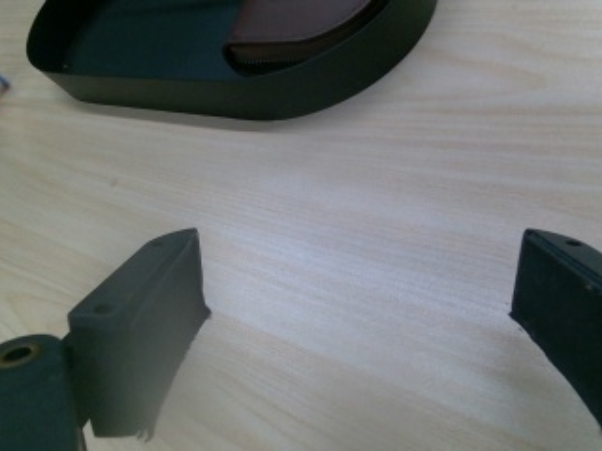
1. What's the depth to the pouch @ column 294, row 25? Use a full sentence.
From the look of it, the pouch @ column 294, row 25 is 18.9 centimeters from the camera.
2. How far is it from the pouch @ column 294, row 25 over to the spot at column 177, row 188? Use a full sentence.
The distance separating the pouch @ column 294, row 25 and the spot at column 177, row 188 is roughly 9.9 centimeters.
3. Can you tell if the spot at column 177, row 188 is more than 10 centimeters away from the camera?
yep
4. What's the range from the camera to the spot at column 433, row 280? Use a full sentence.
Along the camera's viewing axis, the spot at column 433, row 280 is 14.3 centimeters out.
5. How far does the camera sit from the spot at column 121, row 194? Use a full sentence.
The camera sees the spot at column 121, row 194 at a depth of 23.0 centimeters.
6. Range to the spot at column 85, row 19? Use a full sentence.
The spot at column 85, row 19 has a depth from the camera of 34.1 centimeters.
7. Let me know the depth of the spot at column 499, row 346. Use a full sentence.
Measured from the camera, the spot at column 499, row 346 is 12.5 centimeters away.
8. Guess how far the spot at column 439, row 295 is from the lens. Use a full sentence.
From the viewpoint of this photo, the spot at column 439, row 295 is 13.9 centimeters away.
